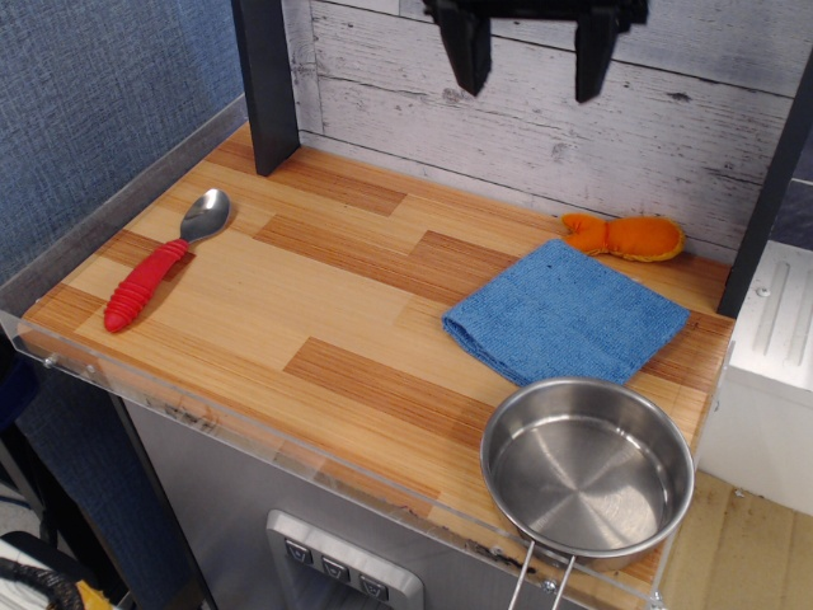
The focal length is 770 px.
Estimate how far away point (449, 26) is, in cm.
35.3
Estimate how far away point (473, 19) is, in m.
0.357
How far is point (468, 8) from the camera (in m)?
0.347
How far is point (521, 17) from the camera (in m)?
0.347
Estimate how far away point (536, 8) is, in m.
0.341
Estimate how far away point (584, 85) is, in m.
0.355
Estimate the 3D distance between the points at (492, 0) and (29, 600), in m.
0.299
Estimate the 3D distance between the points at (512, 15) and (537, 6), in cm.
1.3
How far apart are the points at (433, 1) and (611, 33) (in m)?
0.083
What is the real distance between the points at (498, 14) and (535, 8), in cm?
1.8
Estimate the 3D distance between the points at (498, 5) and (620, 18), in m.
0.054
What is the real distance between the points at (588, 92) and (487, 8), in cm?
6.0
